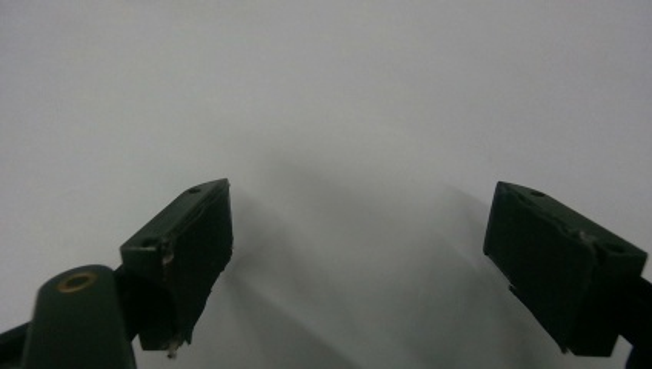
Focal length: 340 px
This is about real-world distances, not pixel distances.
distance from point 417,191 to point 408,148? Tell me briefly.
The distance of point 417,191 from point 408,148 is about 21 mm.
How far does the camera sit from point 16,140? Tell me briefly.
The distance between the lens and point 16,140 is 138 mm.
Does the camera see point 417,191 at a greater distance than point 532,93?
Nope
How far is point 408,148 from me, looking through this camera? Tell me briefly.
The depth at point 408,148 is 145 mm.
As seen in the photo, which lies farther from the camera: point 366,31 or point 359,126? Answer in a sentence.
Of point 366,31 and point 359,126, the more remote from the camera is point 366,31.
